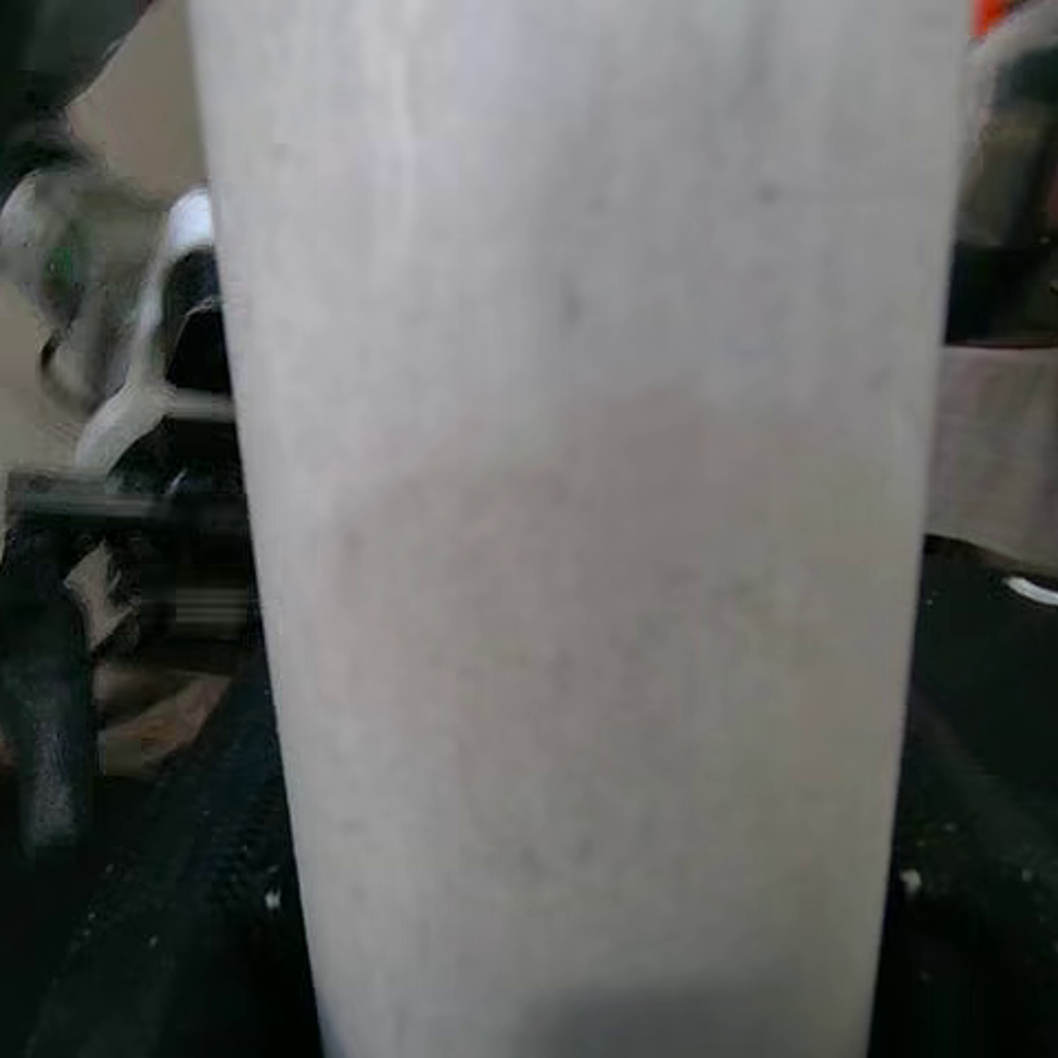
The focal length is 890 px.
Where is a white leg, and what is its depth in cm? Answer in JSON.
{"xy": [591, 532], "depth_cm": 4.9}
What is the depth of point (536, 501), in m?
0.049
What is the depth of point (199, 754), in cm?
6.8
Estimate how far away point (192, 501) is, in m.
0.175
